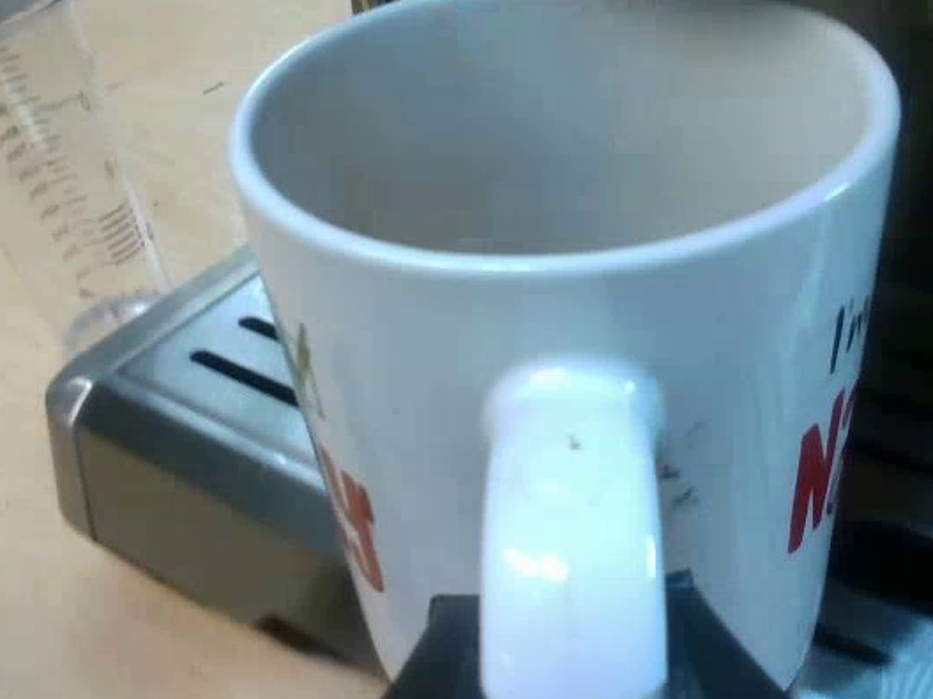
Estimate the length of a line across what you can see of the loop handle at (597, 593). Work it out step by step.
Physical size ≈ 1.6 cm
Edge pixels: (481, 593), (665, 593)
Size in the image = 665 - 481 = 184 px
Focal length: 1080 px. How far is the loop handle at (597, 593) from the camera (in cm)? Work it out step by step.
Depth = focal length * physical size / size in the image = 1080 * 1.6 / 184 = 9.4 cm
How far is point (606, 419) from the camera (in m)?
0.109
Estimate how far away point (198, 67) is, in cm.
51.5
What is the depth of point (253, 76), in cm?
50.4
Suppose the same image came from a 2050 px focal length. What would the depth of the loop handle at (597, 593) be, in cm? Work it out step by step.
Depth = focal length * physical size / size in the image = 2050 * 1.6 / 184 = 17.8 cm
